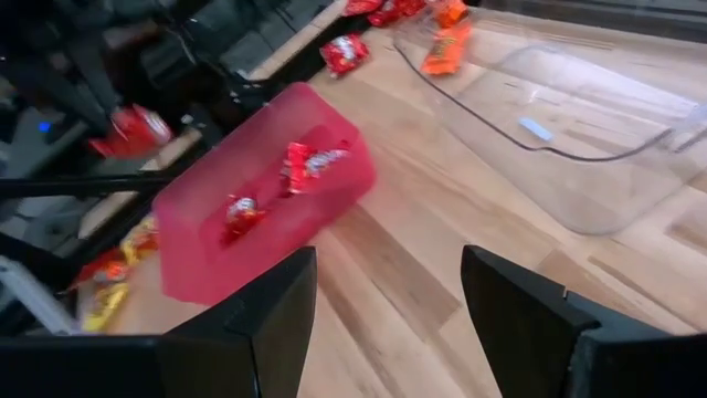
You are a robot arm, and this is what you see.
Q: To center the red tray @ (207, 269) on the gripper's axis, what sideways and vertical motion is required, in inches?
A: left 6.4, down 5.2
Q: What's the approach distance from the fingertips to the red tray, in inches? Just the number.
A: 8.1
